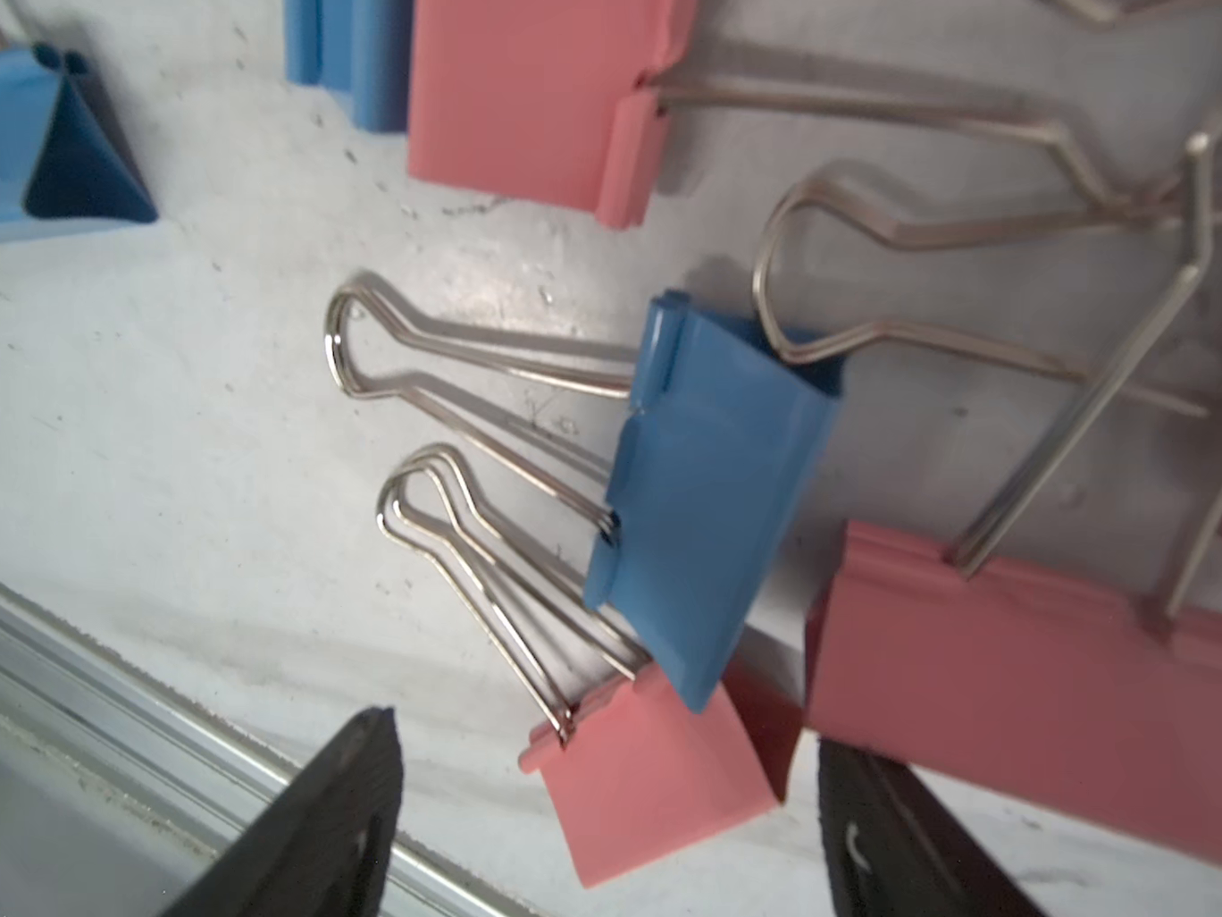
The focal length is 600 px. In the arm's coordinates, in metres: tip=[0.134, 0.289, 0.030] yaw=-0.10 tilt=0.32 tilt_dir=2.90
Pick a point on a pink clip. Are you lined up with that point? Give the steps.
Pink clip: at (663, 791)
Spot straight below the gripper: (630, 689)
Offset right in the picture ≈ 0.008 m
Offset up in the picture ≈ -0.014 m
Picture right, in the arm's axes = (cos(yaw), sin(yaw)) = (cos(-0.10), sin(-0.10)) = (0.995, -0.100)
Picture up, in the arm's axes = (-sin(yaw), cos(yaw)) = (0.100, 0.995)
Move = offset right * picture right + offset up * picture up = 0.008 * (0.995, -0.100) + (-0.014) * (0.100, 0.995) = (0.007, -0.015) m
Target = tip + move = (0.134, 0.289) + (0.007, -0.015) = (0.141, 0.274) m
Length of the move = sqrt(0.007^2 + (-0.015)^2) = 0.017 m
Lined up (within 0.02 m)? 0.017 < 0.02, so yes
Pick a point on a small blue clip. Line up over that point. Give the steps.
Small blue clip: at (708, 493)
Spot straight below the gripper: (630, 689)
Offset right in the picture ≈ 0.012 m
Offset up in the picture ≈ 0.044 m
Picture right, in the arm's axes = (cos(yaw), sin(yaw)) = (cos(-0.10), sin(-0.10)) = (0.995, -0.100)
Picture up, in the arm's axes = (-sin(yaw), cos(yaw)) = (0.100, 0.995)
Move = offset right * picture right + offset up * picture up = 0.012 * (0.995, -0.100) + 0.044 * (0.100, 0.995) = (0.016, 0.043) m
Target = tip + move = (0.134, 0.289) + (0.016, 0.043) = (0.150, 0.332) m
Length of the move = sqrt(0.016^2 + 0.043^2) = 0.046 m
Lined up before the move (within 0.02 m)? 0.046 >= 0.02, so no
